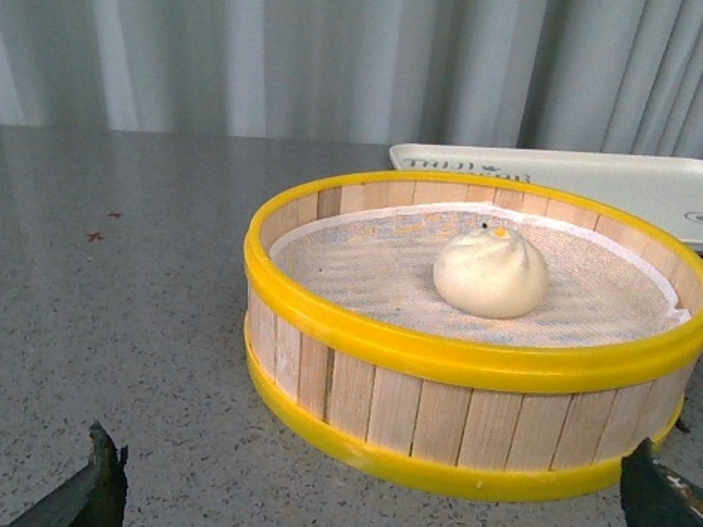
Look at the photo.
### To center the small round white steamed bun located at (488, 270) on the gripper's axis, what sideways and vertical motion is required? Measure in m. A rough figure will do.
Right: 0.08 m, down: 0.04 m.

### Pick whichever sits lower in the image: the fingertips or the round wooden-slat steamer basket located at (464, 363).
The fingertips.

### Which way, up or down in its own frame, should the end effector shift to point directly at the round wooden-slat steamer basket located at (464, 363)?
Down.

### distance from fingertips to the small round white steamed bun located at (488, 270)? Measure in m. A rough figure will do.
About 0.21 m.

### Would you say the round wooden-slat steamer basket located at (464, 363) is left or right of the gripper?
Right.

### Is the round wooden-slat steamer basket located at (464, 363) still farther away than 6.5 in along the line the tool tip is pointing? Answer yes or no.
No.

